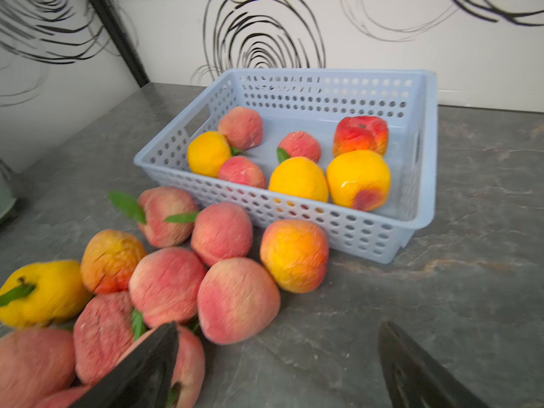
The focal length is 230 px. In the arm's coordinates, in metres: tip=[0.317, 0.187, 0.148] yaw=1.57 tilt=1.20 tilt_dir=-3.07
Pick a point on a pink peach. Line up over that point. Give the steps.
Pink peach: pixel (237, 300)
Where the gripper would land: (309, 379)
Offset right in the image: about -0.047 m
Offset up in the image: about 0.041 m
Image right, in the arm's axes = (cos(yaw), sin(yaw)) = (cos(1.57), sin(1.57)) = (0.001, 1.000)
Image up, in the arm's axes = (-sin(yaw), cos(yaw)) = (-1.000, 0.001)
Move = offset right * image right + offset up * image up = -0.047 * (0.001, 1.000) + 0.041 * (-1.000, 0.001) = (-0.041, -0.047) m
Goal = tip + move = (0.317, 0.187) + (-0.041, -0.047) = (0.276, 0.140) m
Length of the move = sqrt((-0.041)^2 + (-0.047)^2) = 0.062 m
Lined up already (within 0.02 m)? 0.062 >= 0.02, so no
